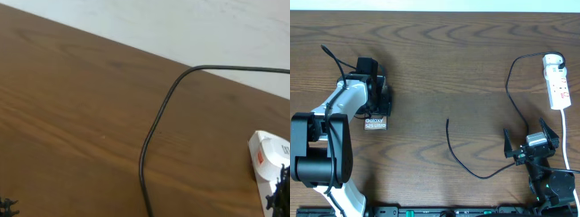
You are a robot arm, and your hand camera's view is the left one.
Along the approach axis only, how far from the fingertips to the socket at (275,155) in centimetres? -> 19.6 centimetres
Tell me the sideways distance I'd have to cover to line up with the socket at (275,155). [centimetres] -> right 16.3 centimetres
